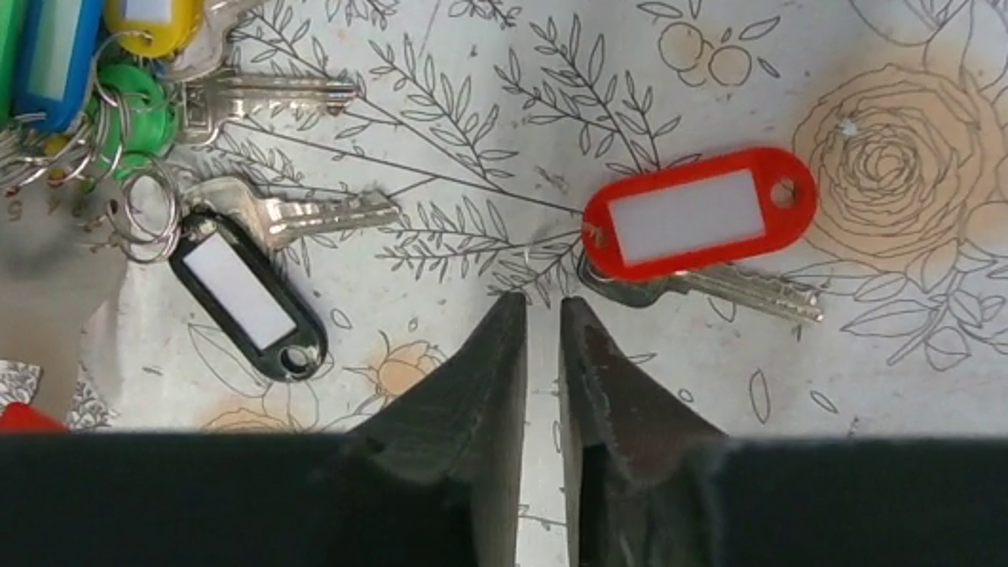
Q1. Suppose the picture is reflected across a vertical line. Would the black-tagged key at <228, 275> then sit to the left or right of the red-tagged key at <735, 205>?
A1. right

Q2. To shove the red-tagged key at <735, 205> toward the middle of the image, which side of it do you press on, right or left?
A2. right

